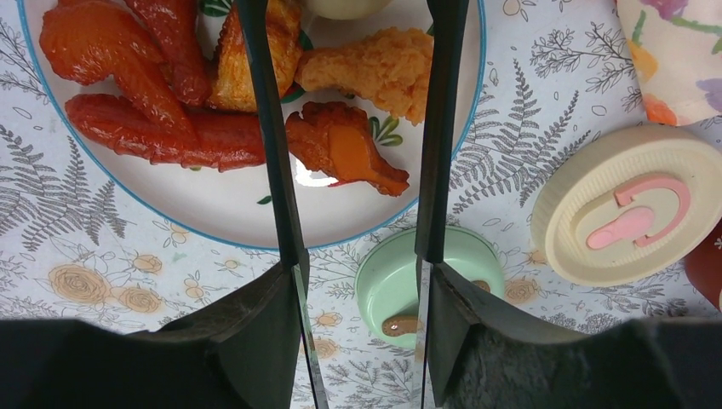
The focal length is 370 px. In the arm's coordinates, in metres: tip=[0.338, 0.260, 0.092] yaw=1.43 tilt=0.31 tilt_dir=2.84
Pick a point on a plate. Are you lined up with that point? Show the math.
Plate: at (209, 200)
Where the gripper would land: (357, 187)
Gap right in the picture ≈ -0.089 m
Gap up in the picture ≈ -0.018 m
Picture right, in the arm's axes = (cos(yaw), sin(yaw)) = (cos(1.43), sin(1.43)) = (0.140, 0.990)
Picture up, in the arm's axes = (-sin(yaw), cos(yaw)) = (-0.990, 0.140)
Move = gap right × picture right + gap up × picture up = -0.089 × (0.140, 0.990) + (-0.018) × (-0.990, 0.140) = (0.005, -0.091) m
New position = tip + move = (0.338, 0.260) + (0.005, -0.091) = (0.343, 0.169) m
Distance to move = √(0.005² + (-0.091)²) = 0.091 m
Lined up (within 0.02 m)? 0.091 ≥ 0.02, so no
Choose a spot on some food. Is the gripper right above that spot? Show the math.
Food: at (332, 145)
Where the gripper would land: (357, 187)
Gap right in the picture ≈ -0.013 m
Gap up in the picture ≈ 0.026 m
Picture right, in the arm's axes = (cos(yaw), sin(yaw)) = (cos(1.43), sin(1.43)) = (0.140, 0.990)
Picture up, in the arm's axes = (-sin(yaw), cos(yaw)) = (-0.990, 0.140)
Move = gap right × picture right + gap up × picture up = -0.013 × (0.140, 0.990) + 0.026 × (-0.990, 0.140) = (-0.028, -0.009) m
New position = tip + move = (0.338, 0.260) + (-0.028, -0.009) = (0.310, 0.251) m
Distance to move = √((-0.028)² + (-0.009)²) = 0.029 m
Lined up (within 0.02 m)? 0.029 ≥ 0.02, so no
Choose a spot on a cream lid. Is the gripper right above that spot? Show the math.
Cream lid: at (627, 206)
Where the gripper would land: (357, 187)
Gap right in the picture ≈ 0.170 m
Gap up in the picture ≈ -0.027 m
Picture right, in the arm's axes = (cos(yaw), sin(yaw)) = (cos(1.43), sin(1.43)) = (0.140, 0.990)
Picture up, in the arm's axes = (-sin(yaw), cos(yaw)) = (-0.990, 0.140)
Move = gap right × picture right + gap up × picture up = 0.170 × (0.140, 0.990) + (-0.027) × (-0.990, 0.140) = (0.051, 0.165) m
New position = tip + move = (0.338, 0.260) + (0.051, 0.165) = (0.389, 0.425) m
Distance to move = √(0.051² + 0.165²) = 0.173 m
Lined up (within 0.02 m)? 0.173 ≥ 0.02, so no
